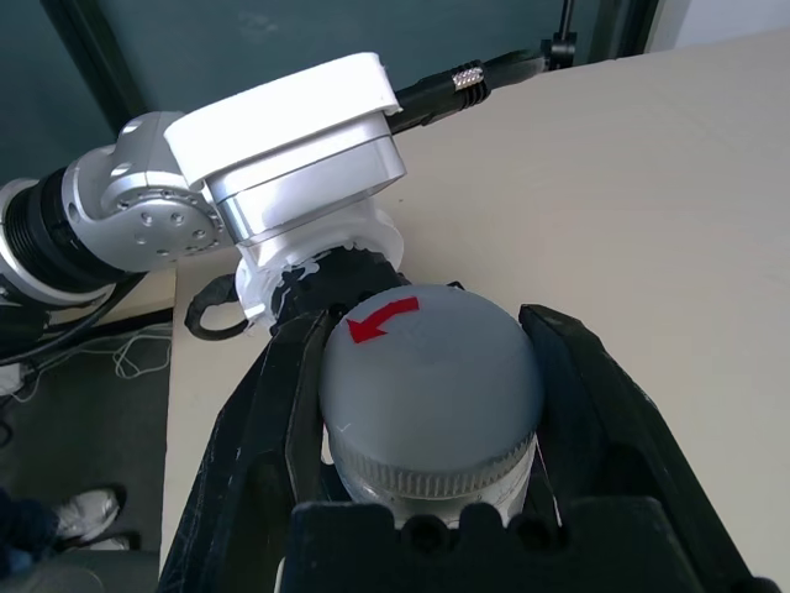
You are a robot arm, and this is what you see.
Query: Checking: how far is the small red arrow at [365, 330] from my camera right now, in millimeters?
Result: 119 millimeters, roughly.
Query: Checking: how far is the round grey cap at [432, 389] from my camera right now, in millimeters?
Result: 101 millimeters, roughly.
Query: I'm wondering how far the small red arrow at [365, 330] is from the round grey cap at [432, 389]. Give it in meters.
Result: Roughly 0.026 meters.
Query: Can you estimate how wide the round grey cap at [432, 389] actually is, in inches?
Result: My estimate is 1.9 inches.
